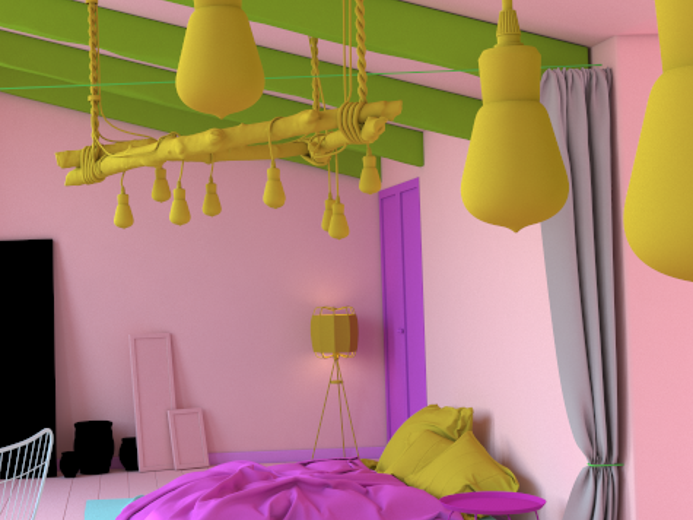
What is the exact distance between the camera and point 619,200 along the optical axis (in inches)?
267

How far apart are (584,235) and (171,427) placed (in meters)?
6.24

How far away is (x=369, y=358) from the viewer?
12.6 metres

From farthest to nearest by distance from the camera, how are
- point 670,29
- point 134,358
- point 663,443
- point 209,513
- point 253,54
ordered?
point 134,358, point 209,513, point 663,443, point 253,54, point 670,29

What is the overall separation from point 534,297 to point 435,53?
75.7 inches

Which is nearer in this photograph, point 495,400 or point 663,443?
point 663,443

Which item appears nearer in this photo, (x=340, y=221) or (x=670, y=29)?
(x=670, y=29)

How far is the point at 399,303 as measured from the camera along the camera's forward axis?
12.0 meters

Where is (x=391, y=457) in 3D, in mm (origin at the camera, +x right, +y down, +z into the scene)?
(316, 1420, 9419)

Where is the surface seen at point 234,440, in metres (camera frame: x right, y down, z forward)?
(-1.08, 1.73, 12.38)

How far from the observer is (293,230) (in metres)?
12.5

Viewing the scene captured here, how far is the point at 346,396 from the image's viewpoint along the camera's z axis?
12579 millimetres

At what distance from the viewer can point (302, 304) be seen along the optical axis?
41.1 feet

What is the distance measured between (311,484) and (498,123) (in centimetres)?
715

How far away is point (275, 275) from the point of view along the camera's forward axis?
12.5 metres

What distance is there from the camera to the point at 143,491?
10.8 meters

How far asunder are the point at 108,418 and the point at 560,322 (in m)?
6.44

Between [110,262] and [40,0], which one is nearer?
[40,0]

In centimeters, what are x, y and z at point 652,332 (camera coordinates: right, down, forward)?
(153, 36, 675)

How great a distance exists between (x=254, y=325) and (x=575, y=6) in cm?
663

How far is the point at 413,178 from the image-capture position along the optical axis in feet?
36.7

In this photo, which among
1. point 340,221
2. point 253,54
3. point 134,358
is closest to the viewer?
point 253,54

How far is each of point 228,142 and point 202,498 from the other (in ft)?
9.92
